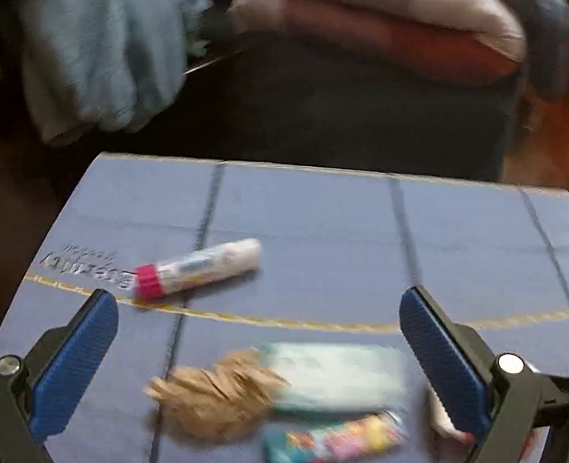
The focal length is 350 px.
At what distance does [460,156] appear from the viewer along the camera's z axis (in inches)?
20.01

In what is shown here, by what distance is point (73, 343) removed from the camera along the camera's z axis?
0.075m

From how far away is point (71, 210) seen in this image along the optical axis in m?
0.278

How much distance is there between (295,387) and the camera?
18.6 centimetres

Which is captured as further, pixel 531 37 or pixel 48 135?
pixel 48 135

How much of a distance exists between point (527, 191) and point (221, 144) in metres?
0.722

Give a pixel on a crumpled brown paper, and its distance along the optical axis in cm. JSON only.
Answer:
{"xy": [217, 400], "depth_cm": 16.2}

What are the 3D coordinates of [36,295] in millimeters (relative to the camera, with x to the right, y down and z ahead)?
(-190, 56, 218)

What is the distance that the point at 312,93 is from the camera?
617 mm

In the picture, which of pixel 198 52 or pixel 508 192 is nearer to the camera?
pixel 508 192

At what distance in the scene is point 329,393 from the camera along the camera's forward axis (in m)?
0.184

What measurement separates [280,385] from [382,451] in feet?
0.250

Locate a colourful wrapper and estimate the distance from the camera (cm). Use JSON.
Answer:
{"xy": [334, 439], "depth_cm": 16.9}

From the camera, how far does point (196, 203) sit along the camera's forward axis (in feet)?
0.964

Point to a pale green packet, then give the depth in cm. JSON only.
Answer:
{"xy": [337, 377], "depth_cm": 19.1}

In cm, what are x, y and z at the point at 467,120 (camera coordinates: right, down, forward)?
(29.0, -16.4, 47.3)

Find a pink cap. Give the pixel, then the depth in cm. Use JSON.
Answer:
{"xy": [148, 282], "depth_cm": 22.1}

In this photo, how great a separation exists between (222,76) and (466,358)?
0.754m

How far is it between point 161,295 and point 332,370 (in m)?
0.123

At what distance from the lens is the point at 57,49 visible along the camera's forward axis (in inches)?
13.89

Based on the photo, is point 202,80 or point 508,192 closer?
point 508,192
